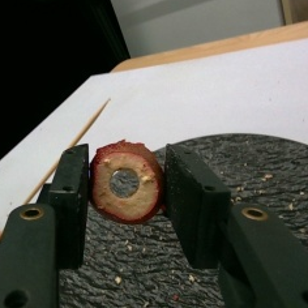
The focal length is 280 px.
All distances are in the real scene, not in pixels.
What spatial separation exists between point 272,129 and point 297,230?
0.360ft

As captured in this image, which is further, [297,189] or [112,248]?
[112,248]

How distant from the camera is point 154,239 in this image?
20.8cm

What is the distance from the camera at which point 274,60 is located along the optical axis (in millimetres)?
348

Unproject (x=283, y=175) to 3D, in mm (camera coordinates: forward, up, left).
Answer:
(201, -14, -83)

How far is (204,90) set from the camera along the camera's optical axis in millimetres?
362

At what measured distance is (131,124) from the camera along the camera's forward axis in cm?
37.3

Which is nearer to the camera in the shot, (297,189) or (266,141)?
(297,189)

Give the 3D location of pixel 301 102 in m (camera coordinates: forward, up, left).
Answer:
(0.273, 0.045, -0.128)

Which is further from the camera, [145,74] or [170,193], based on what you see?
[145,74]

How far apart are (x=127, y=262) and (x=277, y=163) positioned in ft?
0.405

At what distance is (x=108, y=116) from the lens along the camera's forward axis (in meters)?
0.424

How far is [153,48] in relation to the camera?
169.9 cm

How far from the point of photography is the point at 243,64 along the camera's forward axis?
371 mm

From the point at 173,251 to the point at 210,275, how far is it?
30 millimetres

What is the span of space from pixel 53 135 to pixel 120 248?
31.4 cm

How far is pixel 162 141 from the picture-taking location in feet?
1.033
